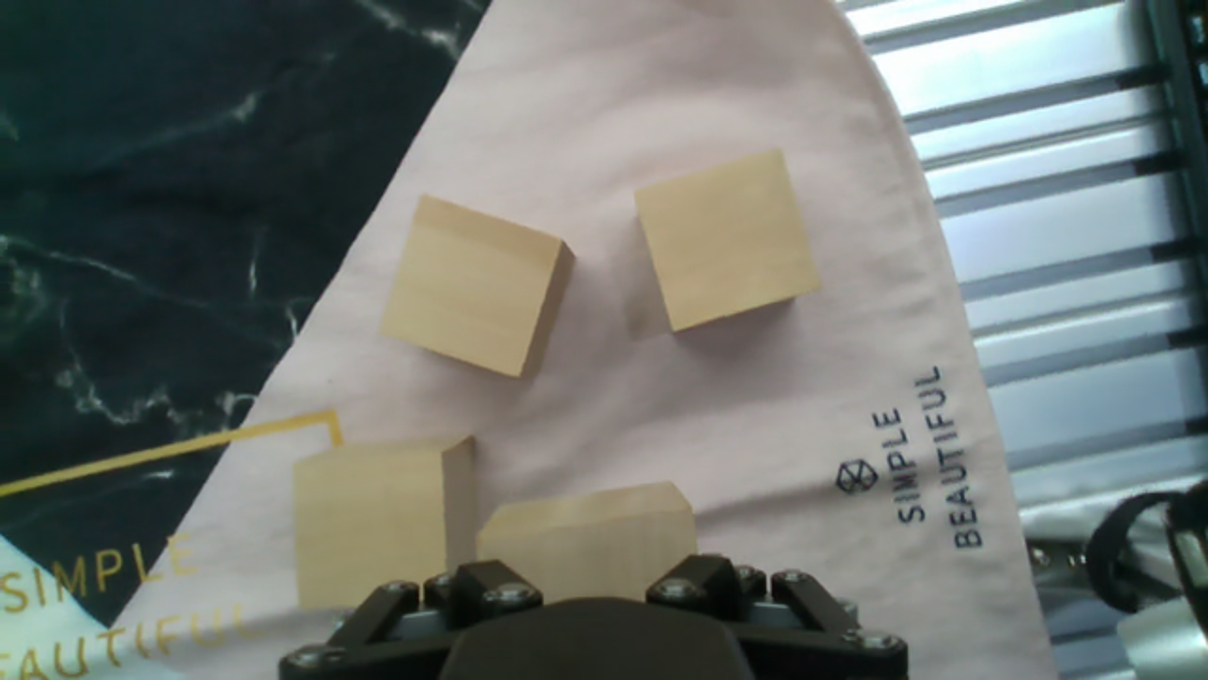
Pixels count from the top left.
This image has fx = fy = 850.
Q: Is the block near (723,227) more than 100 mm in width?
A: Nope.
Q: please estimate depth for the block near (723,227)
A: 334 mm.
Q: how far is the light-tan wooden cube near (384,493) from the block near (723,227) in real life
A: 171 mm.
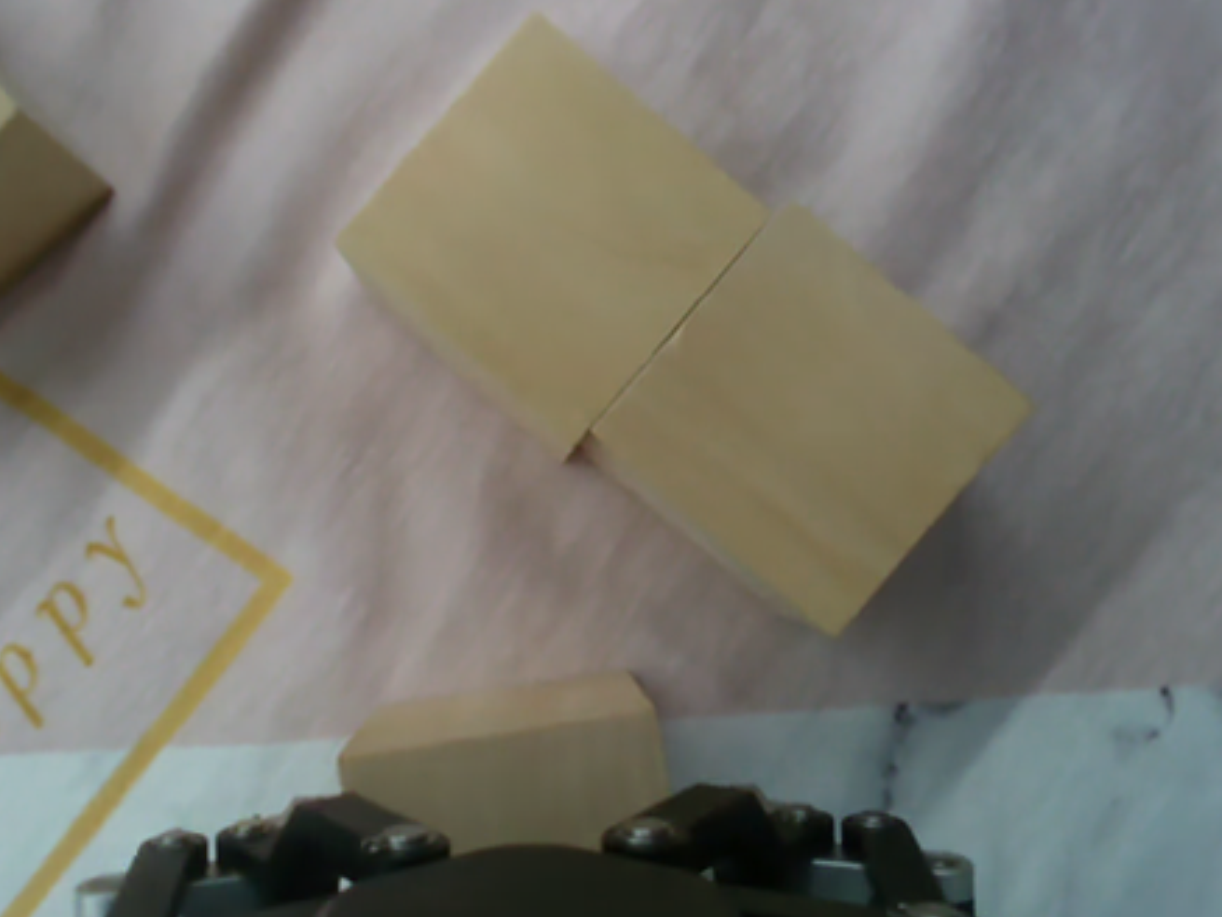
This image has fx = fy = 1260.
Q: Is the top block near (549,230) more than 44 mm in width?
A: Yep.
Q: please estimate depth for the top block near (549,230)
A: 239 mm.
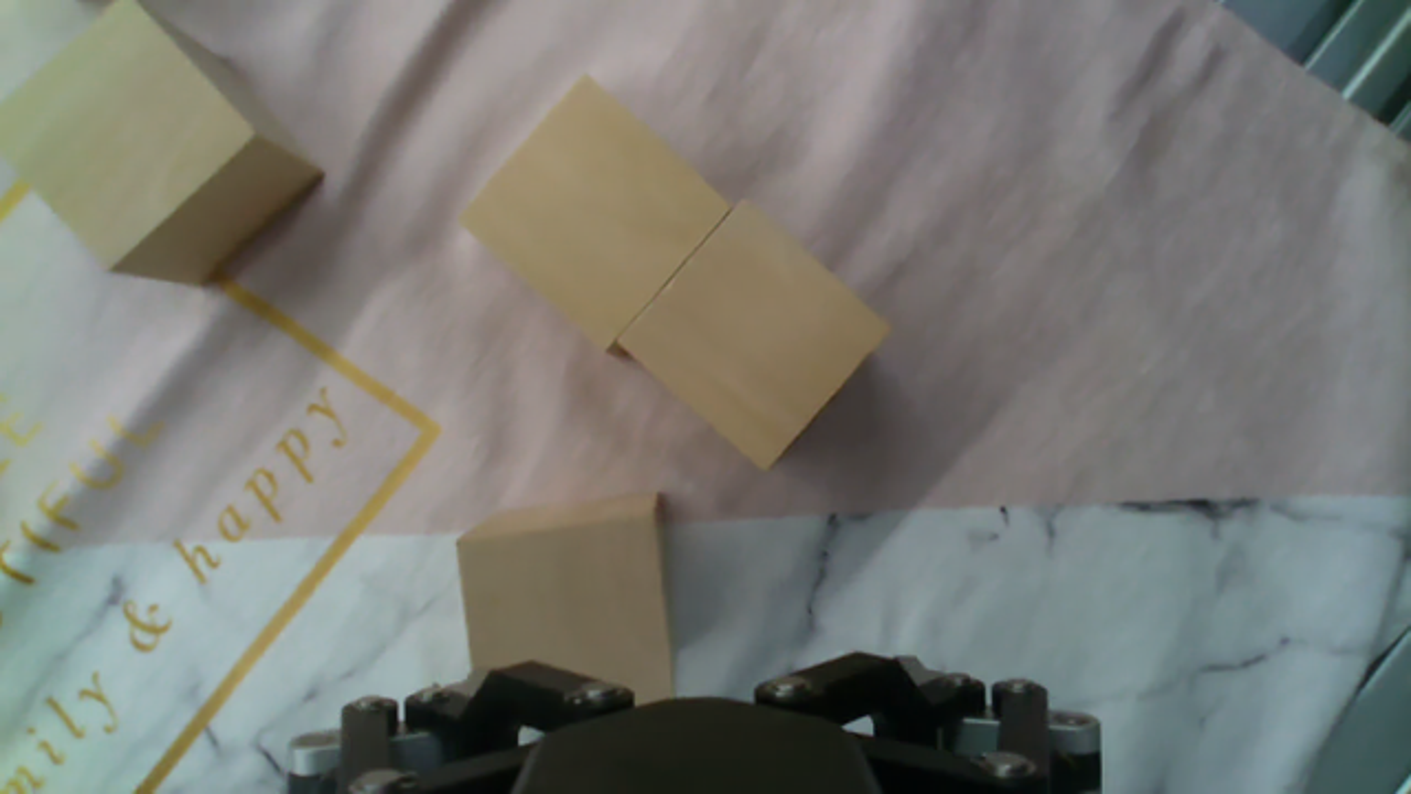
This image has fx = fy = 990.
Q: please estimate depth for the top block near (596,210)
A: 299 mm.
